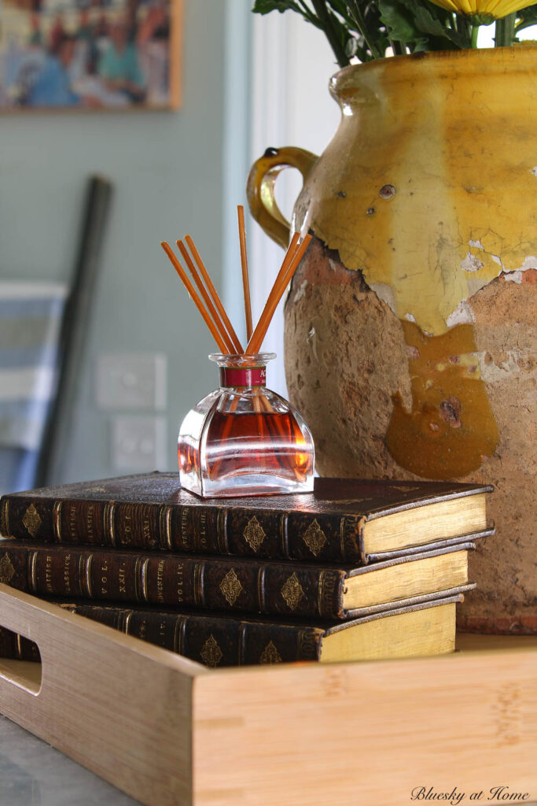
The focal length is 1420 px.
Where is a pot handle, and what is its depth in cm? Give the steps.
Pixel: (266, 189)
Edge pixels: (265, 231), (287, 146)
Apparent size = √((287 − 265)² + (231 − 146)²) = 88 px
True size ≈ 6.6 cm
Depth = focal length × true size ÷ apparent size = 1420 × 6.6 ÷ 88 = 106.5 cm
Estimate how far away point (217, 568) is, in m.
0.81
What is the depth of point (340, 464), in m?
0.95
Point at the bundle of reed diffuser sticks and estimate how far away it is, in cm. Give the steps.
Pixel: (215, 301)
Edge pixels: (186, 287), (282, 293)
Apparent size = √((282 − 186)² + (293 − 287)²) = 96 px
True size ≈ 6.2 cm
Depth = focal length × true size ÷ apparent size = 1420 × 6.2 ÷ 96 = 91.7 cm
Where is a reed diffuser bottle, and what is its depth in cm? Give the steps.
Pixel: (241, 402)
Edge pixels: (239, 206), (248, 494)
Apparent size = √((248 − 239)² + (494 − 206)²) = 288 px
True size ≈ 17.9 cm
Depth = focal length × true size ÷ apparent size = 1420 × 17.9 ÷ 288 = 88.3 cm
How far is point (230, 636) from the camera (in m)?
0.79
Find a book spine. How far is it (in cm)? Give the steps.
Pixel: (211, 636)
Edge pixels: (67, 607), (318, 650)
Apparent size = √((318 − 67)² + (650 − 607)²) = 255 px
True size ≈ 14.3 cm
Depth = focal length × true size ÷ apparent size = 1420 × 14.3 ÷ 255 = 79.6 cm
